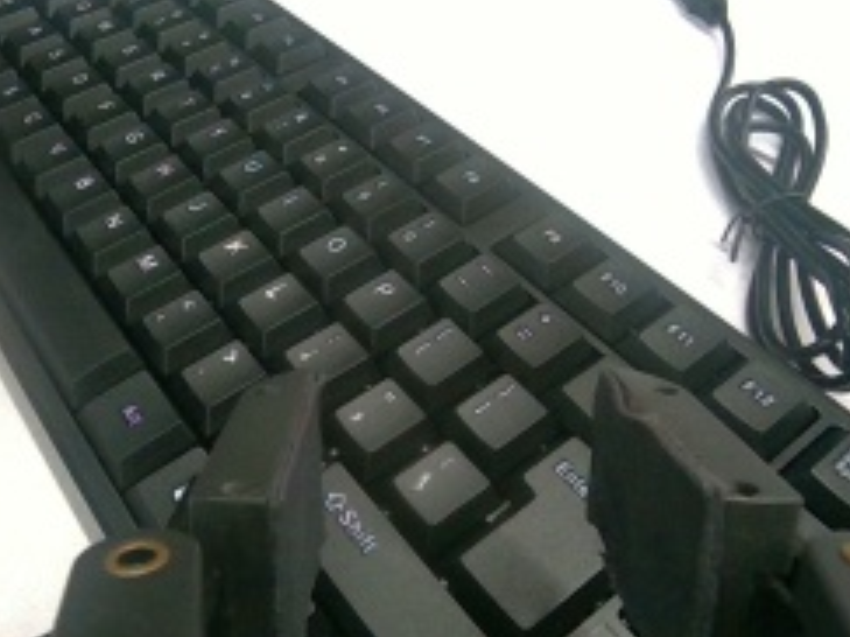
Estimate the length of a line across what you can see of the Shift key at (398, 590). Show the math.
True span ≈ 1.7 cm
Edges: (346, 633), (428, 567)
Span in the image = √((428 - 346)² + (633 - 567)²) = 105 px
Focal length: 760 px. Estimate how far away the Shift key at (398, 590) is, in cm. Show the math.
Depth = focal length × true span / span in the image = 760 × 1.7 / 105 = 12.3 cm
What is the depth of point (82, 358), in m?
0.162
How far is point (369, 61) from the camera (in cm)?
26.3
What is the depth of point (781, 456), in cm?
14.1
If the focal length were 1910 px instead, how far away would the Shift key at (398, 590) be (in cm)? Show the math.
Depth = focal length × true span / span in the image = 1910 × 1.7 / 105 = 30.9 cm
